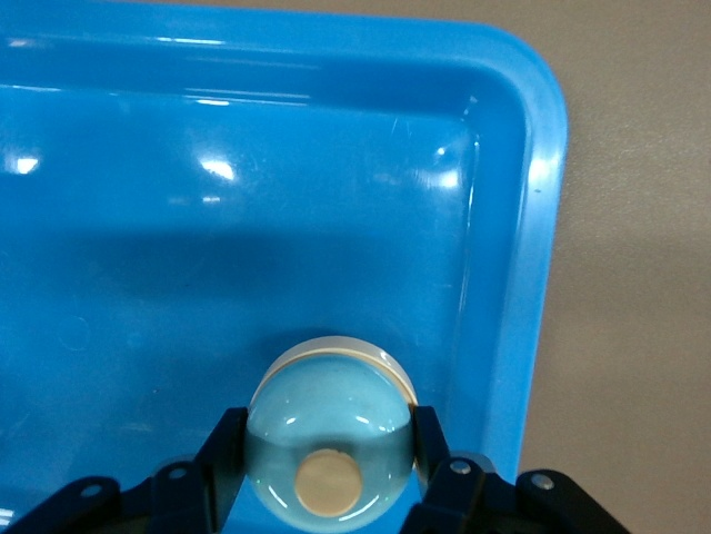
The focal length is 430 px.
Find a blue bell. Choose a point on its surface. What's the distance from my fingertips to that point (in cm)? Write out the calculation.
Where the fingertips would meet: pixel (329, 425), depth ≈ 16.4 cm
Blue bell: pixel (330, 452), depth ≈ 11.9 cm
Forward = object depth - fingertip depth = 11.9 - 16.4 = -4.5 cm
Right of the fingertips ≈ 0.3 cm
Down from the fingertips ≈ -0.9 cm
Distance = √(forward² + right² + down²) = √((-4.5)² + 0.3² + (-0.9)²) = 4.6 cm
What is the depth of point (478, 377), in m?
0.161
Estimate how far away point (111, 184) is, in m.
0.186
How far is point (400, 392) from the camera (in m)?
0.143
